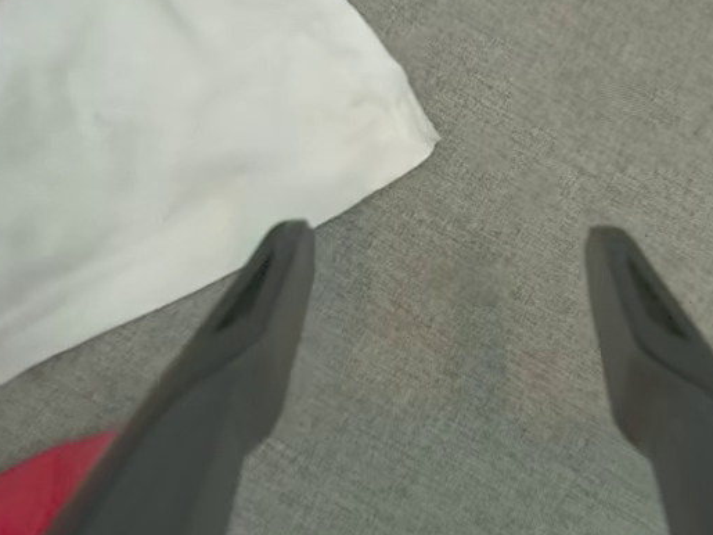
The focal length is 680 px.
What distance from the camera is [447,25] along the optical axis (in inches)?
7.59

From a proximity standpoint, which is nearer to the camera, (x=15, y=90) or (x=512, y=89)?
(x=15, y=90)

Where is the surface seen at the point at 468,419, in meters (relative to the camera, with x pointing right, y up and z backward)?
(0.031, -0.041, -0.190)

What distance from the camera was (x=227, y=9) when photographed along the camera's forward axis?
0.585ft

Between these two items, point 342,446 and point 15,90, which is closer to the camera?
point 15,90

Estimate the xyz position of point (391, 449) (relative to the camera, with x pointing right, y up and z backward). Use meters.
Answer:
(0.010, -0.048, -0.190)

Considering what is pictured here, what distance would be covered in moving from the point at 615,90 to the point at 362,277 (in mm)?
95

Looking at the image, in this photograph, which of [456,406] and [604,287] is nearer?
[604,287]

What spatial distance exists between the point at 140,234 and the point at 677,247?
0.491 ft

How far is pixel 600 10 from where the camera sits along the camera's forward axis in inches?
7.72

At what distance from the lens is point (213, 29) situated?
178 mm

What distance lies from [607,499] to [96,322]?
5.73 inches

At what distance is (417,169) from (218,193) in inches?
2.16

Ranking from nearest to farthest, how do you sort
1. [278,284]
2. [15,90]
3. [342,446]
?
[278,284] < [15,90] < [342,446]

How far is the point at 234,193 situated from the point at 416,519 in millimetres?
100

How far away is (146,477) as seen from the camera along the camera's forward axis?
70 millimetres

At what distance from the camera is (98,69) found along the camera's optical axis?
0.173 m

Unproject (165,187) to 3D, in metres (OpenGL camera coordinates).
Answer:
(-0.050, 0.021, -0.181)

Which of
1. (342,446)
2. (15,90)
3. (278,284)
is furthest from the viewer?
(342,446)

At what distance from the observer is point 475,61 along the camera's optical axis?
192mm

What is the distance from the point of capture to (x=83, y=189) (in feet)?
0.580

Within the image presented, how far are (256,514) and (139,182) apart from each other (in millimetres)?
92

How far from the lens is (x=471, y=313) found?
0.623 ft
